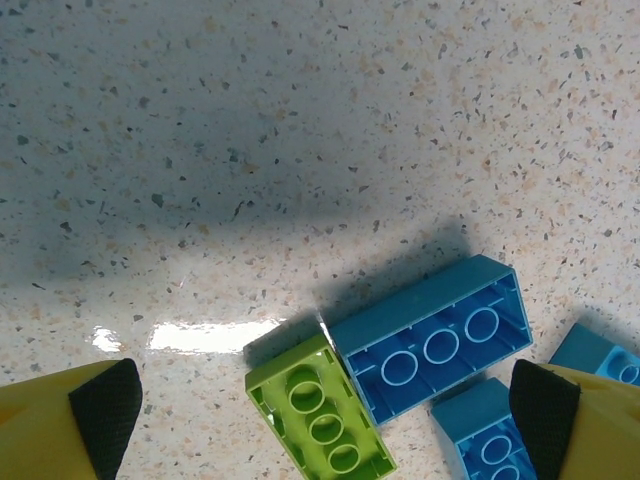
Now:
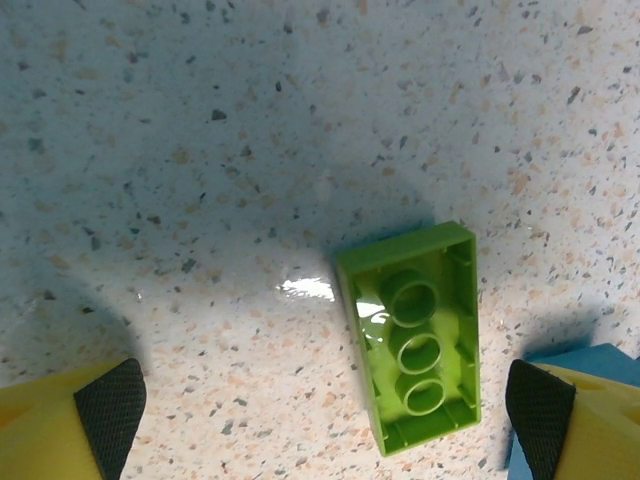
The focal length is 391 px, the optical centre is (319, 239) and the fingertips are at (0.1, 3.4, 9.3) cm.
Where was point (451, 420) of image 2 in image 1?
[375, 472]
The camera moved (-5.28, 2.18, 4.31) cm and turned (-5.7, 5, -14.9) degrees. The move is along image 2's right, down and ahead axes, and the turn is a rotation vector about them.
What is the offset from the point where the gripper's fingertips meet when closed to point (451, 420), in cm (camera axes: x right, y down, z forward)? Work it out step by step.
Same point in image 1: (375, 472)
Lens distortion: small
Corrected for the turn = (375, 472) rotated by (5.7, -5, 14.9) degrees = (285, 424)
Shift in x = 285 - 451 = -166 px
Pixels from centre = 285 - 319 = -34 px
Depth = (focal length * move right - pixels from centre * move ahead) / shift = (391 * (-5.28) - (-34) * 4.31) / (-166) = (-2064.48 - (-146.54)) / (-166) = -1917.94 / (-166) = 11.6 cm
Right of the camera = (x - centre x) * depth / focal length = (451 - 319) * 11.6 / 391 = 3.9 cm
Down from the camera = (y - centre y) * depth / focal length = (420 - 239) * 11.6 / 391 = 5.4 cm
From the fingertips = (right, down, depth) - fingertips = (3.9, 5.4, 11.6) - (0.1, 3.4, 9.3) = (3.8, 2.0, 2.3) cm
If I closed now, would that point be between the fingertips? no
